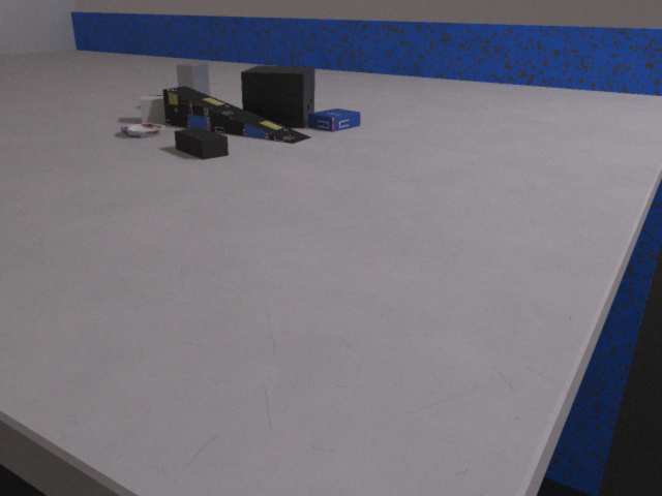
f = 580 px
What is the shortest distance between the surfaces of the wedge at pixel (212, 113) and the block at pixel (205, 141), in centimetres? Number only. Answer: 6.5
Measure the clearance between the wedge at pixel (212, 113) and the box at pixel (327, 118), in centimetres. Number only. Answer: 4.0
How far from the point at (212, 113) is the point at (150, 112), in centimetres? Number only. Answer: 10.0
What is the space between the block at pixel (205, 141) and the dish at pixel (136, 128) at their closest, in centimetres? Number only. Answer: 6.8
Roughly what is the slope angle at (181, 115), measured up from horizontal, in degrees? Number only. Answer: 90
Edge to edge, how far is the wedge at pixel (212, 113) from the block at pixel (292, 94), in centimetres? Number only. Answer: 0.7
